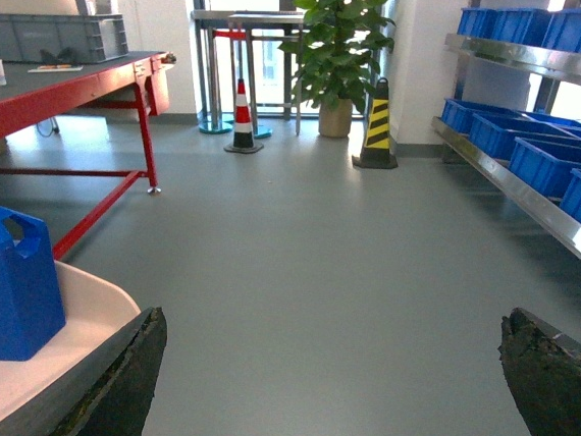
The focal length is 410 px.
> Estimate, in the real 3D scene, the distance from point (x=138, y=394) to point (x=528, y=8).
2530 mm.
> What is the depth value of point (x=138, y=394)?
85 mm.
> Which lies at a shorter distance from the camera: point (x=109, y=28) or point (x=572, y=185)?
Point (x=572, y=185).
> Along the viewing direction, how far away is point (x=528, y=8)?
2022 mm.
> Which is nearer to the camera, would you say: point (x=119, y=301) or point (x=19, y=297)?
Point (x=19, y=297).
